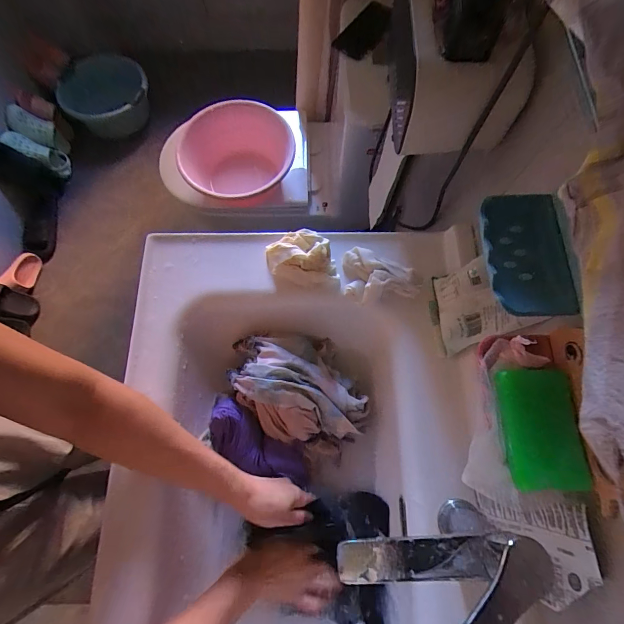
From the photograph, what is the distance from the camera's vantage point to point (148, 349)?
1.610 ft

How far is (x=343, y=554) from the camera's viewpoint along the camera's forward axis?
326mm

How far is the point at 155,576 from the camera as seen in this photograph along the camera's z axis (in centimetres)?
44.8

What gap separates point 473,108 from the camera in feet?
1.42

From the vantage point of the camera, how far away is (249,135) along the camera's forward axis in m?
1.04

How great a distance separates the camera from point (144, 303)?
0.52 meters

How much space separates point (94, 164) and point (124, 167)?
133 mm

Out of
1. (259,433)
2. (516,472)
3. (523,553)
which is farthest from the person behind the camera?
(259,433)

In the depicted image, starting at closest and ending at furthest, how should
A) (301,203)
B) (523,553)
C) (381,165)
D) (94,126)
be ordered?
(523,553) < (381,165) < (301,203) < (94,126)

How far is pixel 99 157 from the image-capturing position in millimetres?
1685

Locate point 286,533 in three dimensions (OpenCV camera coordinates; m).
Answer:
(-0.035, 0.302, 0.477)

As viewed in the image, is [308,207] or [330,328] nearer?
[330,328]

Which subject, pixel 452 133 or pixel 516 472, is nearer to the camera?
pixel 516 472

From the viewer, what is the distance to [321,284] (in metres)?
0.52

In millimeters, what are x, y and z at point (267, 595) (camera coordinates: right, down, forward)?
(-60, 385, 476)

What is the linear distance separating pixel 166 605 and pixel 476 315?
53.9cm

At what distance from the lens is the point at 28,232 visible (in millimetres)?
1418

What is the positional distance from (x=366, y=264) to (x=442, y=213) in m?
0.29

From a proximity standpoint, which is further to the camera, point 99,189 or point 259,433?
point 99,189

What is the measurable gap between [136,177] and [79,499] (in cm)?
155.7

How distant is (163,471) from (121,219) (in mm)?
1555

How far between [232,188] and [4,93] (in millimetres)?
1231

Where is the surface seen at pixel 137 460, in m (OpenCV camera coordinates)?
(-0.198, 0.169, 0.396)
